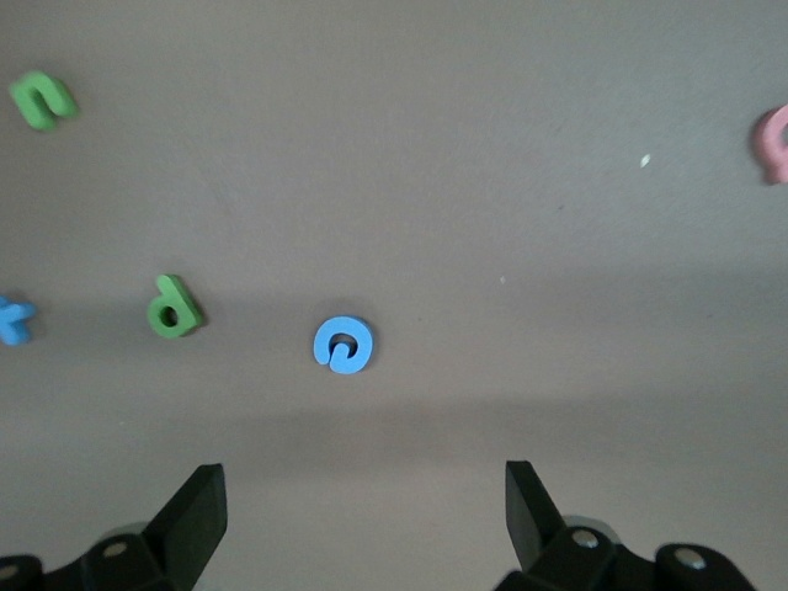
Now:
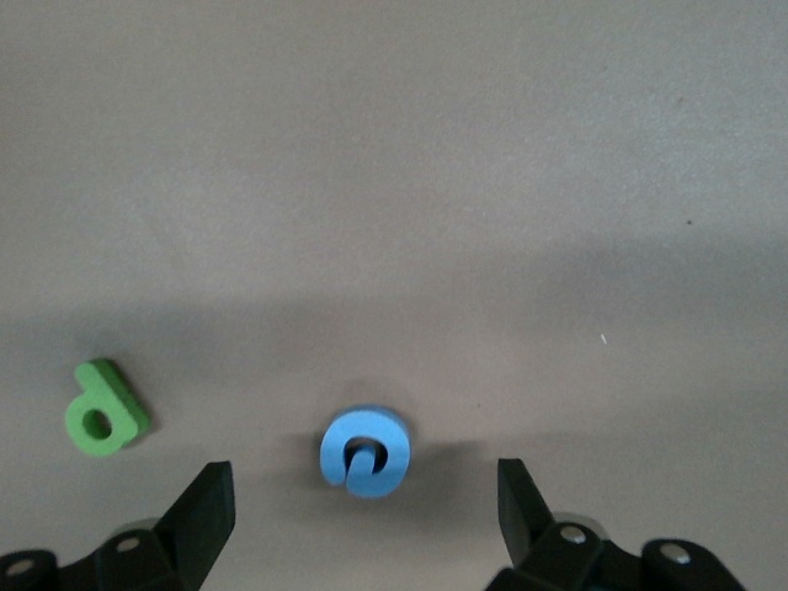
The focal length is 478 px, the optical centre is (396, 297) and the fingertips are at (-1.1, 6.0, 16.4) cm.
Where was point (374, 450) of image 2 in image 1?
[349, 343]
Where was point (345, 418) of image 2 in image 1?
[332, 320]
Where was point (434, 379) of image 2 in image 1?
[391, 299]
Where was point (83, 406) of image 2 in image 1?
[159, 304]
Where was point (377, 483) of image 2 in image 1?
[350, 364]
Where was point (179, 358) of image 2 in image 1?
[224, 278]
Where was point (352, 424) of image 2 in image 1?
[336, 325]
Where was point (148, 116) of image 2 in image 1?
[214, 113]
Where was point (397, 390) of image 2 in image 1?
[367, 306]
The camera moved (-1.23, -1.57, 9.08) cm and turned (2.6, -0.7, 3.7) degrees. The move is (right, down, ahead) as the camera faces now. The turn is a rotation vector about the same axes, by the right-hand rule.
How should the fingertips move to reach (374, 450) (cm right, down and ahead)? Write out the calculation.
In image 1: (349, 343)
Lens distortion: small
With the camera's turn undone = (349, 343) rotated by (-2.6, 0.7, -3.7) degrees = (358, 368)
Parallax in y = 368 − 450 = -82 px
Pixels from centre = 368 − 297 = 71 px
Depth = (focal length × move down − pixels from centre × move ahead) / parallax = (478 × (-1.57) − 71 × 9.08) / (-82) = (-750.46 − 644.68) / (-82) = -1395.14 / (-82) = 17.0 cm
Right of the camera = (x − centre x) × depth / focal length = (374 − 396) × 17.0 / 478 = -0.8 cm
Down from the camera = (y − centre y) × depth / focal length = (450 − 297) × 17.0 / 478 = 5.4 cm
From the fingertips = (right, down, depth) − fingertips = (-0.8, 5.4, 17.0) − (-1.1, 6.0, 16.4) = (0.3, -0.6, 0.6) cm
Would closing now pinch that exact spot? maybe
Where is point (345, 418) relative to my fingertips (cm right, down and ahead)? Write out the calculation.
In image 1: (332, 320)
Lens distortion: small
With the camera's turn undone = (332, 320) rotated by (-2.6, 0.7, -3.7) degrees = (340, 346)
Parallax in y = 346 − 418 = -72 px
Pixels from centre = 346 − 297 = 49 px
Depth = (focal length × move down − pixels from centre × move ahead) / parallax = (478 × (-1.57) − 49 × 9.08) / (-72) = (-750.46 − 444.92) / (-72) = -1195.38 / (-72) = 16.6 cm
Right of the camera = (x − centre x) × depth / focal length = (345 − 396) × 16.6 / 478 = -1.8 cm
Down from the camera = (y − centre y) × depth / focal length = (418 − 297) × 16.6 / 478 = 4.2 cm
From the fingertips = (right, down, depth) − fingertips = (-1.8, 4.2, 16.6) − (-1.1, 6.0, 16.4) = (-0.7, -1.8, 0.2) cm
Would closing now pinch that exact spot? maybe
